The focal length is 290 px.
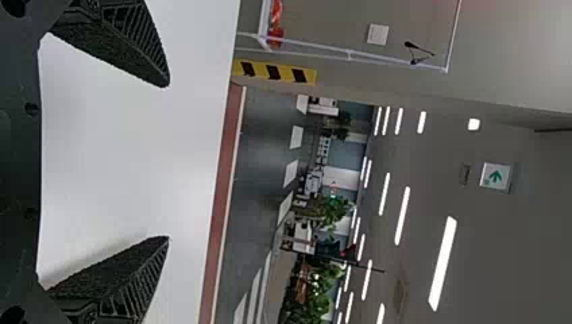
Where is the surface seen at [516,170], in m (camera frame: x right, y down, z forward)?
(2.132, 0.092, 2.682)

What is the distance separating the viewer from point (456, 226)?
3.67 meters

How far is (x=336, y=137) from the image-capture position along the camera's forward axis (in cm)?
1405.3

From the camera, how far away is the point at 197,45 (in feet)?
1.35

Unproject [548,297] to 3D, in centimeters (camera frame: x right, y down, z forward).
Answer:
(187.3, 97.8, 207.2)

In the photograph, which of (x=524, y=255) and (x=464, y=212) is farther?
(x=464, y=212)

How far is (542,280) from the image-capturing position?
7.038ft

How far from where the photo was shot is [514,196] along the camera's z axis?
2.63m

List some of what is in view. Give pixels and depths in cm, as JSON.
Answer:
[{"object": "green arrow", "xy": [495, 177], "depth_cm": 268.3}]

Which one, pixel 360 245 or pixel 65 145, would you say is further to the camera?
pixel 360 245

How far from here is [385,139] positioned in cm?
988.0

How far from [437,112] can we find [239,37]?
67.84 inches

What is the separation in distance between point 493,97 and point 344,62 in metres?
0.95

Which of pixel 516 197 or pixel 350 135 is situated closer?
pixel 516 197

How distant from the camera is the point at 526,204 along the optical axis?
2452 mm

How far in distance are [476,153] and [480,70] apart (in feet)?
6.75

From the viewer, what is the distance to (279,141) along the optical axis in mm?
5472

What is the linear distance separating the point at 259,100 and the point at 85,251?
3631mm
